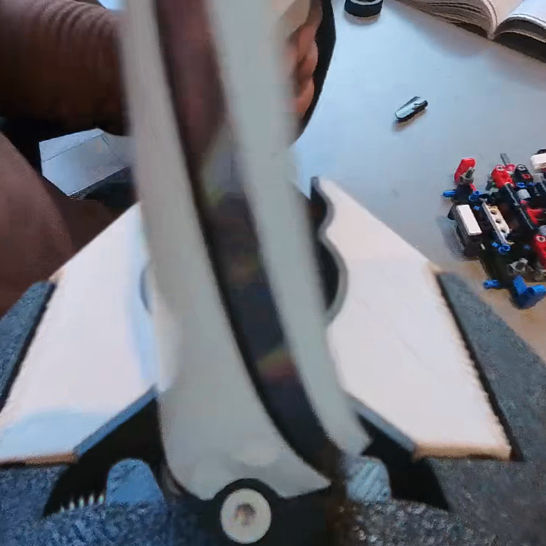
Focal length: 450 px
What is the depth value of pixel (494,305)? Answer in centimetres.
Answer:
31.6
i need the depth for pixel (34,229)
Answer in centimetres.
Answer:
28.3
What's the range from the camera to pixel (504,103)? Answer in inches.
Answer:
16.3
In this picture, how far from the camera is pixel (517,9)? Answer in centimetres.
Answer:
44.3
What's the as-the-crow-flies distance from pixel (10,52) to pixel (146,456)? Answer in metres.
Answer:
0.364
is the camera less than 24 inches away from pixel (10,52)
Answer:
yes
